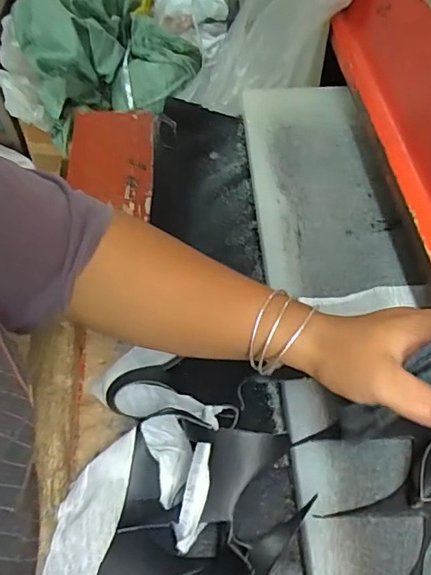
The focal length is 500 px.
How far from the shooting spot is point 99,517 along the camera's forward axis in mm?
402

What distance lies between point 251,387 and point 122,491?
154mm

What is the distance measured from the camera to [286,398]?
1.550 ft

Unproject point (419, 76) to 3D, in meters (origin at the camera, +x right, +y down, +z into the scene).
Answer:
(0.218, -0.226, 0.515)

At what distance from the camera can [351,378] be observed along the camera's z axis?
0.316m

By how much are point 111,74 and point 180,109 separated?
2.244 feet

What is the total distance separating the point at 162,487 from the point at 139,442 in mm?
43

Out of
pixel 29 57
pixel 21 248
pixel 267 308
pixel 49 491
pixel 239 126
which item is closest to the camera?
pixel 21 248

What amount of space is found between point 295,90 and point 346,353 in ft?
1.729

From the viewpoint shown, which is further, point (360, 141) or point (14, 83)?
point (14, 83)

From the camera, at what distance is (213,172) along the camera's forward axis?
2.244 feet

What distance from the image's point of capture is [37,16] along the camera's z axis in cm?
119.1

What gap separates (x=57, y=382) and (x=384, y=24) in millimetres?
546

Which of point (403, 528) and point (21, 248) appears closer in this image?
point (21, 248)

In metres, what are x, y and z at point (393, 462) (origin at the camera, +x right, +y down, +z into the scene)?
(0.155, 0.152, 0.424)

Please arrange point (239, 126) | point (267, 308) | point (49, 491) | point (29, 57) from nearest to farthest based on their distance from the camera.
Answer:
point (267, 308) < point (49, 491) < point (239, 126) < point (29, 57)

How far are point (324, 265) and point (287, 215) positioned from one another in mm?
80

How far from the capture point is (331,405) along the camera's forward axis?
0.456 metres

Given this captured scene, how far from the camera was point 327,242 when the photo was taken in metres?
0.565

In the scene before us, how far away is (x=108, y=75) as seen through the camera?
1281mm

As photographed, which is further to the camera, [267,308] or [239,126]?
[239,126]

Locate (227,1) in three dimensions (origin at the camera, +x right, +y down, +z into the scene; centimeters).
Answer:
(3.4, -77.9, 134.4)

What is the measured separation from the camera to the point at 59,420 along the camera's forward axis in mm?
441
